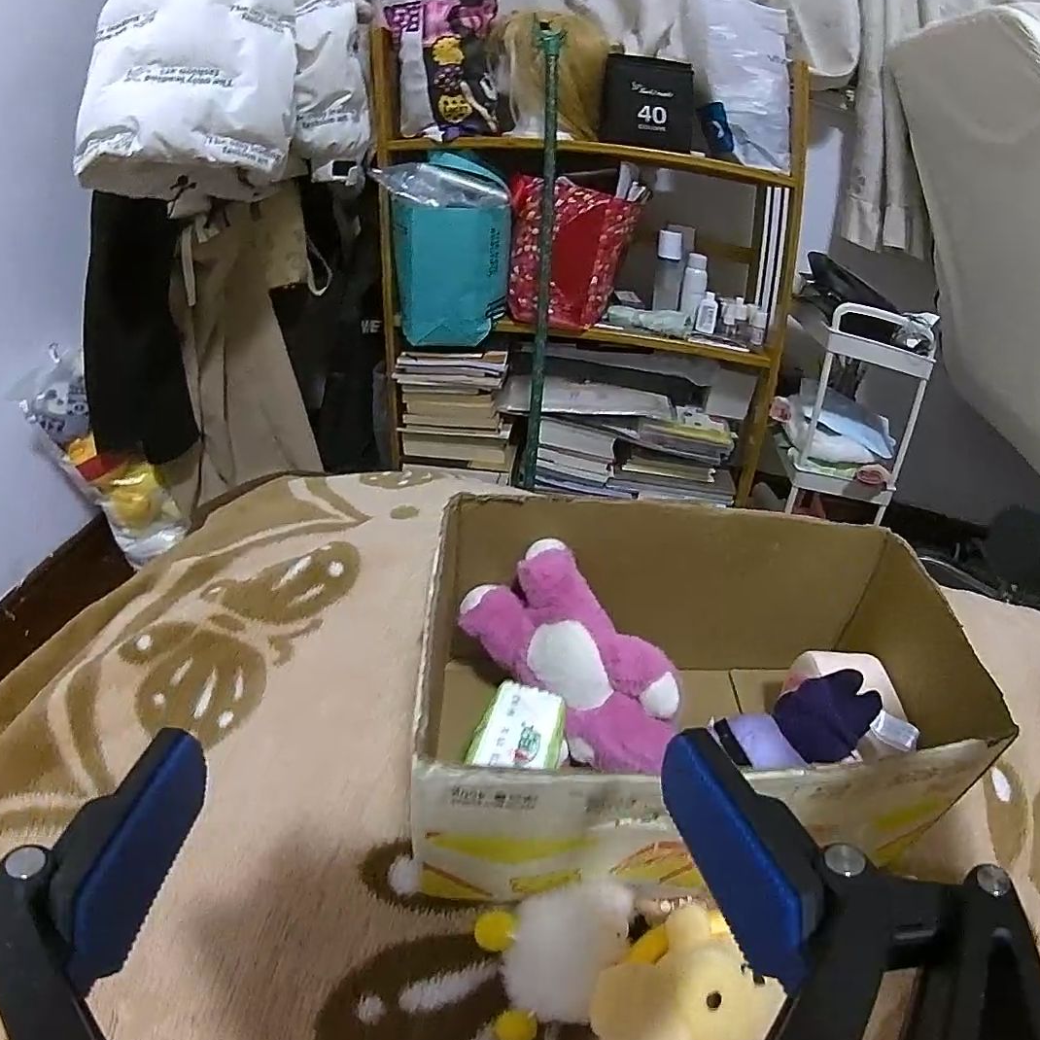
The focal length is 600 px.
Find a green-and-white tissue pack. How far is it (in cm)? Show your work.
Pixel: (517, 728)
Edge pixels: (480, 723), (564, 728)
Size in the image = √((564 − 480)² + (728 − 723)²) = 84 px
Actual size ≈ 3.0 cm
Depth = focal length × actual size / size in the image = 600 × 3.0 / 84 = 21.4 cm
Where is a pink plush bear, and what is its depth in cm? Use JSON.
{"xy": [571, 660], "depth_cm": 25.7}
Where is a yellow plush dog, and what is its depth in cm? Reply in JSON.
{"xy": [687, 1005], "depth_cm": 13.5}
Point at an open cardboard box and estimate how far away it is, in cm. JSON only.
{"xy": [606, 810], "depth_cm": 16.5}
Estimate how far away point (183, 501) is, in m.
1.036
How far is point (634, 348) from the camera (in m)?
0.952
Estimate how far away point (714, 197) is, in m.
0.931
